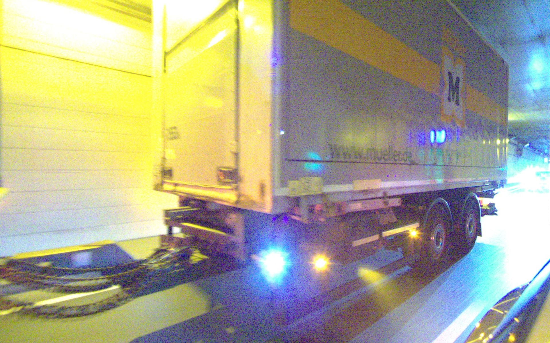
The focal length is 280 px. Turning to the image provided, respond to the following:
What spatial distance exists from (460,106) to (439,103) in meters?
0.85

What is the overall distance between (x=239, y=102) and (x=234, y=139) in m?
0.29

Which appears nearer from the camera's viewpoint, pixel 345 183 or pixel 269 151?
pixel 269 151

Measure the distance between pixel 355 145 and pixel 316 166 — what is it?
0.45m

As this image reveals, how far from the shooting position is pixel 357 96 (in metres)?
2.66

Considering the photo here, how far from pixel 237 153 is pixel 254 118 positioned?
338mm

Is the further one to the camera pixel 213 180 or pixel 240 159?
pixel 213 180

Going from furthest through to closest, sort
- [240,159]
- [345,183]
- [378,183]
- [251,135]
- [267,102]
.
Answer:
[378,183]
[345,183]
[240,159]
[251,135]
[267,102]

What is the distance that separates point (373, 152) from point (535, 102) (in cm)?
1706

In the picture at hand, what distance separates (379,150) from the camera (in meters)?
2.86

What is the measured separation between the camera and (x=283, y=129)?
2000 millimetres

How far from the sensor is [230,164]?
233 centimetres

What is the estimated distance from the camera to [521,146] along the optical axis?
1240 inches

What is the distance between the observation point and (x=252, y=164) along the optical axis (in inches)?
83.0

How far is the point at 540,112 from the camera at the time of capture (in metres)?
16.6

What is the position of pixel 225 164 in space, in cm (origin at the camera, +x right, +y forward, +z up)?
(-38, 236, 3)

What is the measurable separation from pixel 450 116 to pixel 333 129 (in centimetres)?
283

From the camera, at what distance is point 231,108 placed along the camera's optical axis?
7.60ft

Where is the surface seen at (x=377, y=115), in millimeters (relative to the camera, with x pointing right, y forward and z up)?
(1084, 2910, 520)

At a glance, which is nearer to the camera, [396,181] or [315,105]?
[315,105]

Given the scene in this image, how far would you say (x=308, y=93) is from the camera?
2052mm

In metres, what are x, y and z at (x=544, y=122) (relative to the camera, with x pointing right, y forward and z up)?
(19.30, 20.13, 3.13)

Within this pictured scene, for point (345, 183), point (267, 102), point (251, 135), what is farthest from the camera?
point (345, 183)
